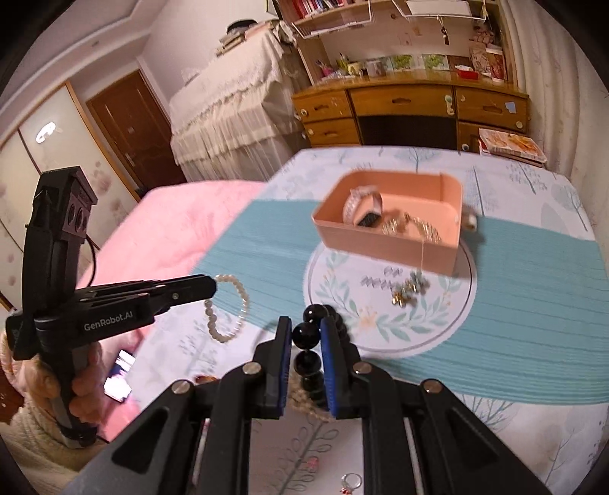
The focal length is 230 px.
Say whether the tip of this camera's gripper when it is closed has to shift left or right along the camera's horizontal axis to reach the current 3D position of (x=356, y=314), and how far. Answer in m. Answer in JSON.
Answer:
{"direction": "right", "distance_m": 0.052}

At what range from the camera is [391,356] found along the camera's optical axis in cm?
19.3

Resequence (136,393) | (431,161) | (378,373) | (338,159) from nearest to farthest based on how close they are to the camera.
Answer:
(378,373) < (136,393) < (431,161) < (338,159)

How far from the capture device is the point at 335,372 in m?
0.07

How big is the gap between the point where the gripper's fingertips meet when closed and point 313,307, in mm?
11

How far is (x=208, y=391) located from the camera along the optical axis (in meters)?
0.06

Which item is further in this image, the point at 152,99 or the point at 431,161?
the point at 152,99

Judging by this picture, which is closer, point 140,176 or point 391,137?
point 391,137

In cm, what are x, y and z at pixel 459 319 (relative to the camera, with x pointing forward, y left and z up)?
(18.7, -15.1, -5.6)

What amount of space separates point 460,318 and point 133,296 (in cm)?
26.9

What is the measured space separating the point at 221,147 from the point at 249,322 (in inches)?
64.30

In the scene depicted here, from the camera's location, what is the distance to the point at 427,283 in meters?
0.23

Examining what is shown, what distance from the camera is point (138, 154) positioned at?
2.32 meters

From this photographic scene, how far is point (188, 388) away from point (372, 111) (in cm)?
119.2

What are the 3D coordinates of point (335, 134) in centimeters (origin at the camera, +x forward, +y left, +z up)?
(112.9, -16.3, 69.8)

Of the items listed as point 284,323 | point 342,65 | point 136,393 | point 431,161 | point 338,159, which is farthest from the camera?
point 342,65

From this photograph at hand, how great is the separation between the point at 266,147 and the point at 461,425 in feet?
4.97

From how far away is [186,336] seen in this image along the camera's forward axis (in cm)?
29.6

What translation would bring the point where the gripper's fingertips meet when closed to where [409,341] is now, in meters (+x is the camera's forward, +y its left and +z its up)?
(0.066, -0.097, -0.039)

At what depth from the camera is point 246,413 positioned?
0.06m

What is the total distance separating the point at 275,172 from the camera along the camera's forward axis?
4.748ft

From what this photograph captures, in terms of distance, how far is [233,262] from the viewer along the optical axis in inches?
14.32

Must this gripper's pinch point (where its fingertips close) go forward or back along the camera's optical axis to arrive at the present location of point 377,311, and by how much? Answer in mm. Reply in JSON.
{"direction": "forward", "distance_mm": 100}

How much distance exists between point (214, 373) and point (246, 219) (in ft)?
0.95

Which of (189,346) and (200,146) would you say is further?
(200,146)

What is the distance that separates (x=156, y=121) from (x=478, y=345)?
375.2cm

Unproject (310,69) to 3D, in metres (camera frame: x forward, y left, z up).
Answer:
(1.065, -0.031, 1.183)
